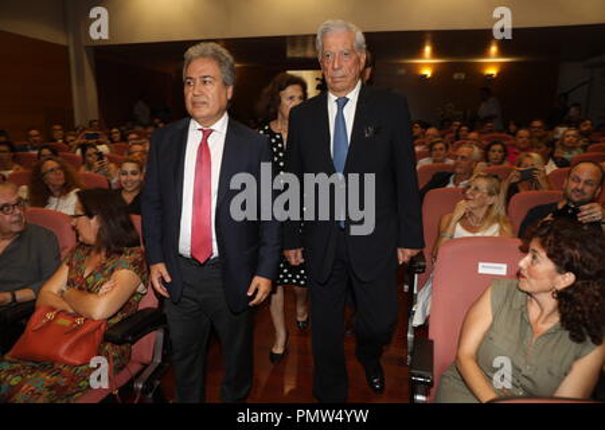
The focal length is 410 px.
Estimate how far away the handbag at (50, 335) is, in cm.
157.4
